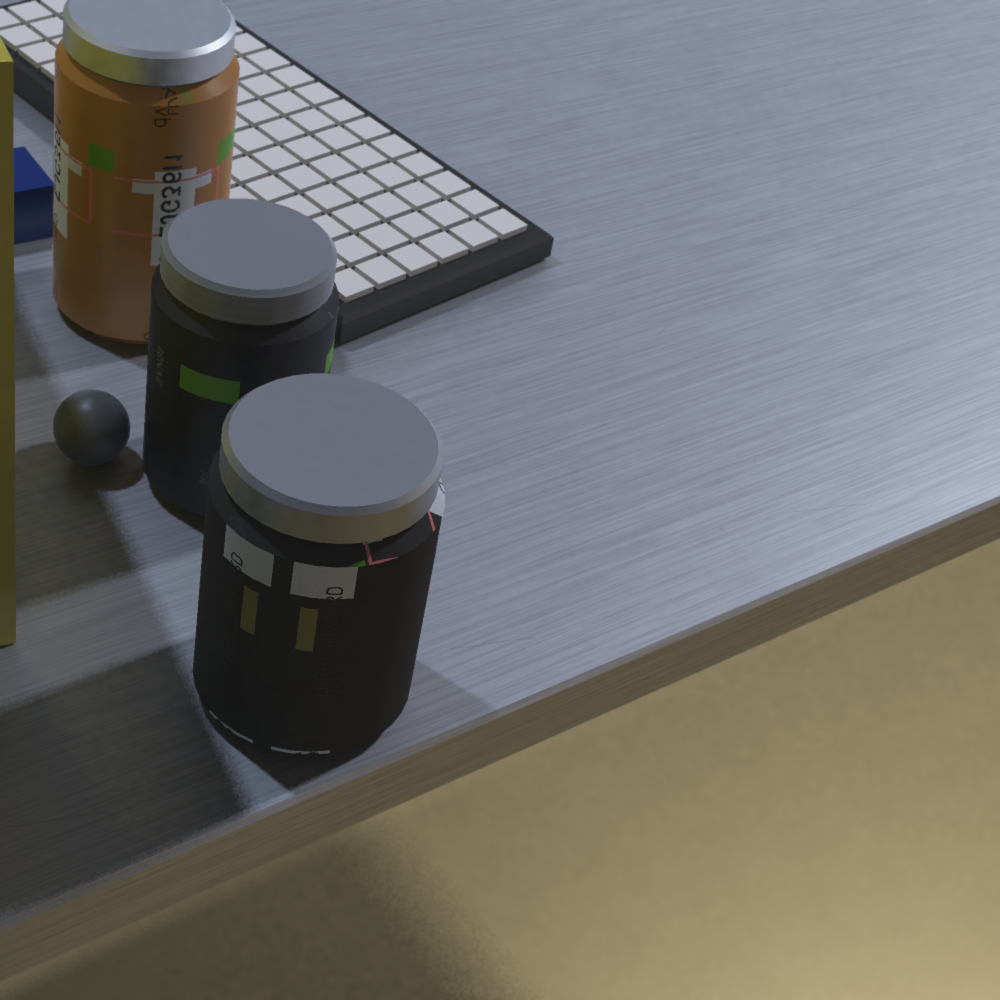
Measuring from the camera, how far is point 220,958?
146.6cm

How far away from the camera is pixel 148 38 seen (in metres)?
0.703

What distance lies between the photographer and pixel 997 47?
3.754ft

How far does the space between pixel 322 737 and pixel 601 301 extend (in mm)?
317

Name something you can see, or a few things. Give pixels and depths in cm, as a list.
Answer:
- ball (91,427): 70.1 cm

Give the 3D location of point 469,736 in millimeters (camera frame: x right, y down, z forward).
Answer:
(-11, 82, 654)

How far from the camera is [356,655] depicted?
0.595 metres

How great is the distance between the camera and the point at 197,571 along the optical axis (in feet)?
2.250

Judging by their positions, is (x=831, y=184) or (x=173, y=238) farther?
(x=831, y=184)

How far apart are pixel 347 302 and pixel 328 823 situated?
0.259 metres

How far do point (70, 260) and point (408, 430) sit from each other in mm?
236

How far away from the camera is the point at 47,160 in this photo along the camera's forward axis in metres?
0.878

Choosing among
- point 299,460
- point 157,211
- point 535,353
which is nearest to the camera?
point 299,460

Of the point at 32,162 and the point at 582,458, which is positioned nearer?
the point at 582,458

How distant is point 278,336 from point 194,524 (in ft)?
0.300

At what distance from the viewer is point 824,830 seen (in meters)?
1.669

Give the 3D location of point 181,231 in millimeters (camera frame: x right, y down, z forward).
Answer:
(-111, -94, 660)

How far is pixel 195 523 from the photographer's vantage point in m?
0.705
